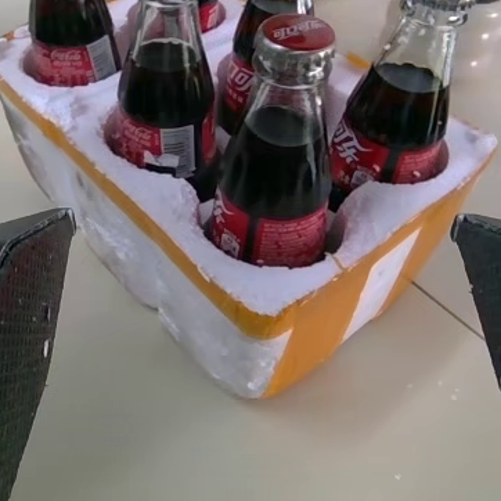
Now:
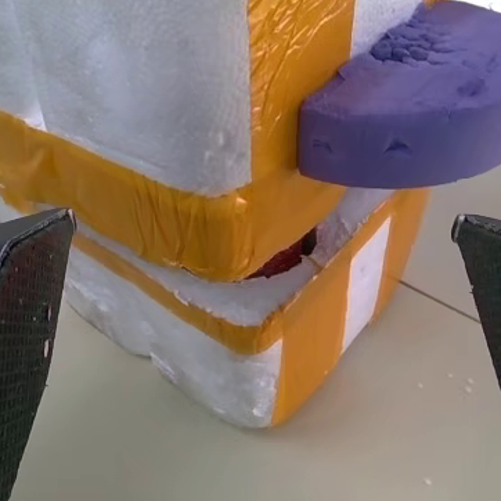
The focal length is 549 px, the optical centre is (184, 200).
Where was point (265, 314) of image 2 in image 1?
[281, 307]
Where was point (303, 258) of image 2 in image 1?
[327, 255]
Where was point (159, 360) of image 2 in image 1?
[166, 317]
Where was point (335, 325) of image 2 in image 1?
[343, 320]
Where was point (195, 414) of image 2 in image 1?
[191, 372]
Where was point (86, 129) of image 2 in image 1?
moved
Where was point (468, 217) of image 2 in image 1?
on the gripper
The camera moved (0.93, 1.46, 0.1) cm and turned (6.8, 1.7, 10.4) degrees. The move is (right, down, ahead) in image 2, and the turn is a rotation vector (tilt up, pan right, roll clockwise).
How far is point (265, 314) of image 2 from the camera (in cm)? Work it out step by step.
Same point in image 1: (281, 307)
Lens distortion: small
Corrected for the turn = (281, 307) rotated by (-6.8, -1.7, -10.4) degrees = (291, 357)
Disparity in y = 357 - 314 = 43 px
Pixels from centre = 357 - 200 = 157 px
Depth = (focal length * move down - pixels from centre * move ahead) / disparity = (549 * 1.46 - 157 * 0.1) / 43 = (801.54 - 15.7) / 43 = 785.84 / 43 = 18.3 cm
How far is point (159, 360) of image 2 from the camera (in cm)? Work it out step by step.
Same point in image 1: (166, 317)
Lens distortion: small
Corrected for the turn = (166, 317) rotated by (-6.8, -1.7, -10.4) degrees = (177, 390)
Disparity in y = 390 - 360 = 30 px
Pixels from centre = 390 - 200 = 190 px
Depth = (focal length * move down - pixels from centre * move ahead) / disparity = (549 * 1.46 - 190 * 0.1) / 30 = (801.54 - 19) / 30 = 782.54 / 30 = 26.1 cm
